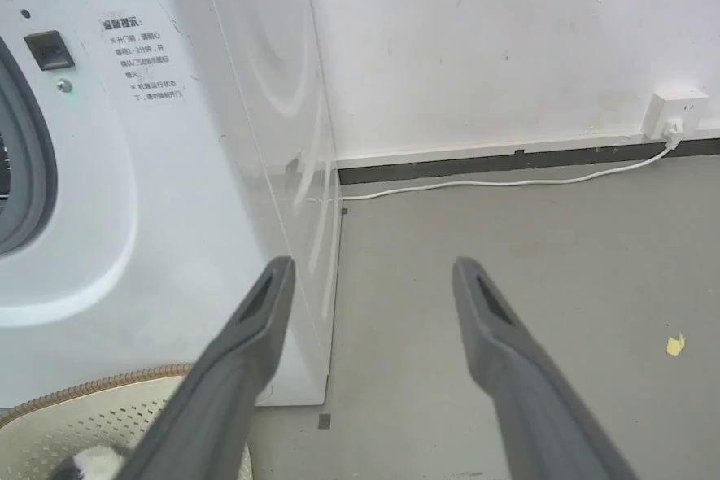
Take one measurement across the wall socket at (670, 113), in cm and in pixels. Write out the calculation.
Actual span ≈ 11.1 cm
Opposite edges: (646, 115), (704, 112)
Apparent span = √((704 - 646)² + (115 - 112)²) = 58 px
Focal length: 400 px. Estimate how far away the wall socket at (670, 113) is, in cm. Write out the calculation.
Distance = focal length · actual span / apparent span = 400 · 11.1 / 58 = 76.6 cm
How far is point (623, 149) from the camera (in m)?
0.840
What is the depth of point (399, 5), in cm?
67.5
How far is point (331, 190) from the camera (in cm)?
73.7
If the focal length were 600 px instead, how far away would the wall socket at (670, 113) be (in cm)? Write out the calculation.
Distance = focal length · actual span / apparent span = 600 · 11.1 / 58 = 114.8 cm
